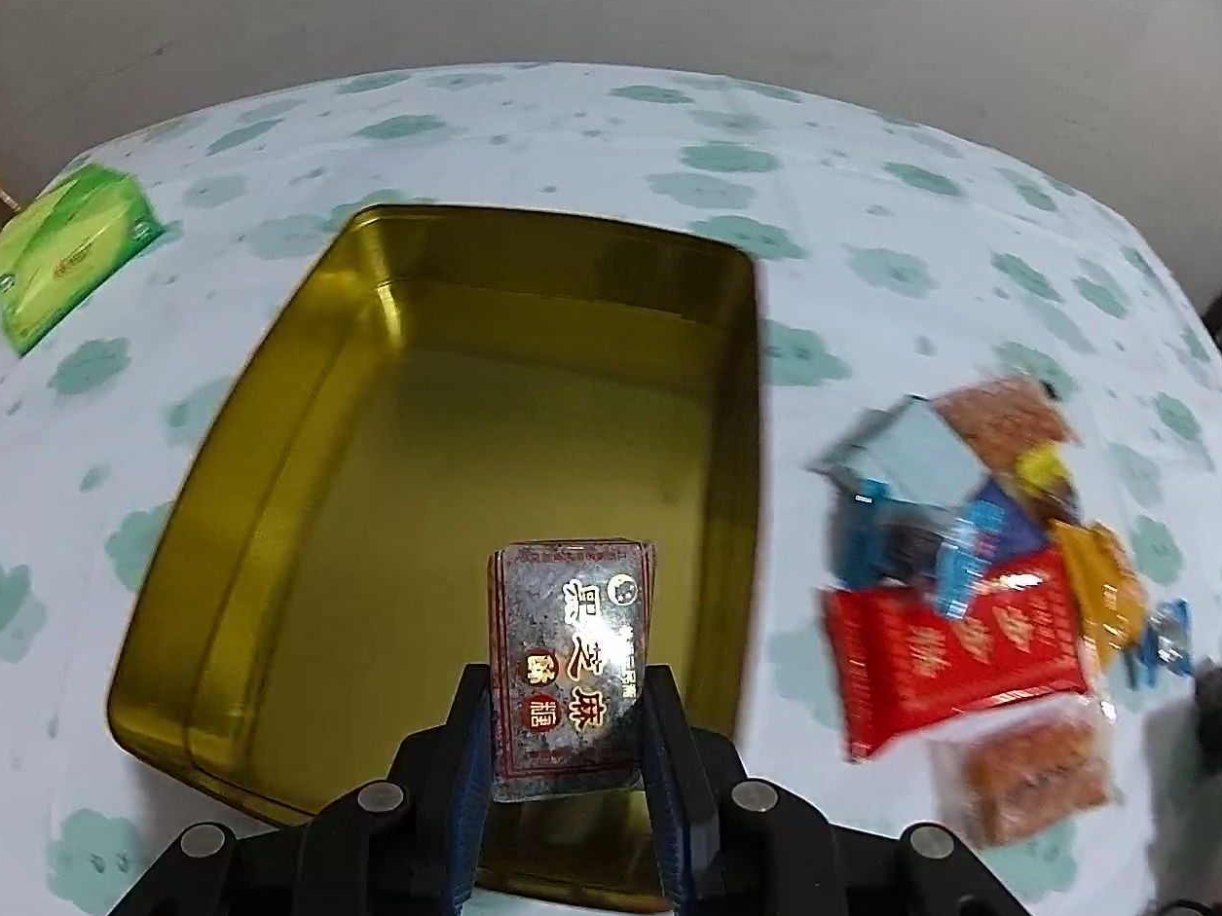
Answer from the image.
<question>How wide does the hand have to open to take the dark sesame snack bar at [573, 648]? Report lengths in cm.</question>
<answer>about 2.9 centimetres</answer>
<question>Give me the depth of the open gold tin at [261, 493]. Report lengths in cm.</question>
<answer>about 20.4 centimetres</answer>
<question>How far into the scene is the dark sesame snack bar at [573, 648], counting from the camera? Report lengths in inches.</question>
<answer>about 4.5 inches</answer>
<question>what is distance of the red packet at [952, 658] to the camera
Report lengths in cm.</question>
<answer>about 17.6 centimetres</answer>
